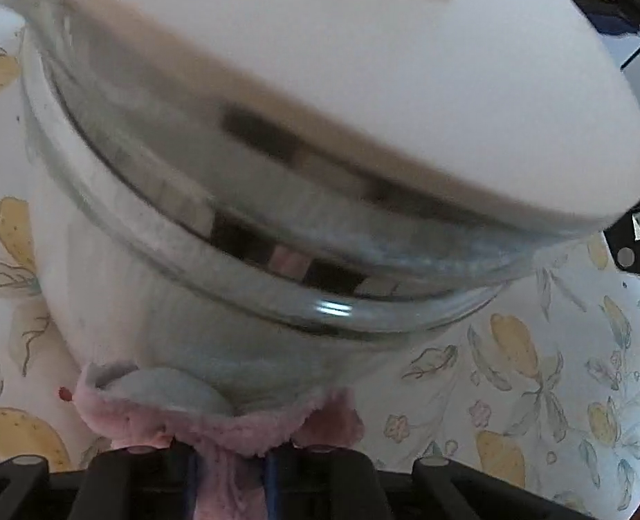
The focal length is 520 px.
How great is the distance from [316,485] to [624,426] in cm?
31.8

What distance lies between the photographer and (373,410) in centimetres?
23.3

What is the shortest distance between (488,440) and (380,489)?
0.197 metres

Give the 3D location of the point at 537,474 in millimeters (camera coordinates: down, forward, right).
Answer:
(117, 258, 129)

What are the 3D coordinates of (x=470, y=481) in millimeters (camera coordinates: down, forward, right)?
(39, 85, 29)

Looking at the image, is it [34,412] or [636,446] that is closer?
[34,412]

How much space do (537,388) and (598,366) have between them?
0.075 metres

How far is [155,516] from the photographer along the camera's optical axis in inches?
3.49

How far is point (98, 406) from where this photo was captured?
11.1 cm

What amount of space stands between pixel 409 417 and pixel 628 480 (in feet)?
0.654

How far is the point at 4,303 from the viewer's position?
0.589 feet

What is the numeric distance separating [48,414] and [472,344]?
0.716 feet

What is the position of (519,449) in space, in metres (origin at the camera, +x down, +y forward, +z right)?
(0.102, 0.261, 0.116)

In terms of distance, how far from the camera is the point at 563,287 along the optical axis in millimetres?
342

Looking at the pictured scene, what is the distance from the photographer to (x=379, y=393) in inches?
9.41

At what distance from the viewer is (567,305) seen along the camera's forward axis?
335 millimetres

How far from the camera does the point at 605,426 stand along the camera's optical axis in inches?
11.87

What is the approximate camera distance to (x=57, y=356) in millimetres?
181

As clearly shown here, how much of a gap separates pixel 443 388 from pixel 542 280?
130 millimetres
